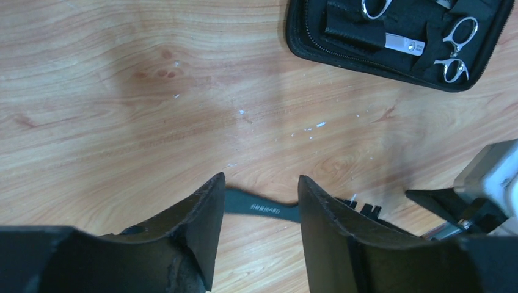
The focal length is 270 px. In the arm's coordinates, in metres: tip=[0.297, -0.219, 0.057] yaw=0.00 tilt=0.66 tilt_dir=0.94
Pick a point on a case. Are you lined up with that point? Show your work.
Case: at (335, 38)
Going straight down, the gripper lands at: (234, 150)
Offset right in the image ≈ 0.067 m
Offset up in the image ≈ 0.076 m
Image right, in the arm's axes = (cos(yaw), sin(yaw)) = (cos(0.00), sin(0.00)) = (1.000, 0.000)
Image up, in the arm's axes = (-sin(yaw), cos(yaw)) = (0.000, 1.000)
Move = offset right * image right + offset up * image up = 0.067 * (1.000, 0.000) + 0.076 * (0.000, 1.000) = (0.067, 0.076) m
Goal = tip + move = (0.297, -0.219) + (0.067, 0.076) = (0.364, -0.143) m
Length of the move = sqrt(0.067^2 + 0.076^2) = 0.101 m
Lined up (within 0.02 m)? 0.101 >= 0.02, so no
